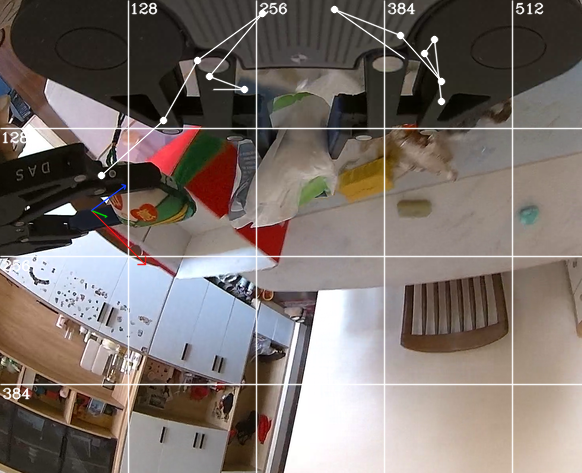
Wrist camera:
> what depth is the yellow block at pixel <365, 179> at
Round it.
approximately 0.4 m
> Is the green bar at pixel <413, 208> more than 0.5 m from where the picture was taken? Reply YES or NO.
NO
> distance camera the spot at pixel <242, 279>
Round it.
approximately 2.7 m
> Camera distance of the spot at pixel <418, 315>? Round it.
approximately 1.1 m
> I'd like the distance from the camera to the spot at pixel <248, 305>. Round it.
approximately 2.8 m
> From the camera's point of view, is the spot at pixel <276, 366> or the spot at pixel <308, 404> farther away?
the spot at pixel <276, 366>
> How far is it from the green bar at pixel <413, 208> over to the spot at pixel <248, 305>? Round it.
approximately 2.6 m
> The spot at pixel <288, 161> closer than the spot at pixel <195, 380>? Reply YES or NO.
YES
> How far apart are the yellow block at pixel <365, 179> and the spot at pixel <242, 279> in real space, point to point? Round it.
approximately 2.4 m
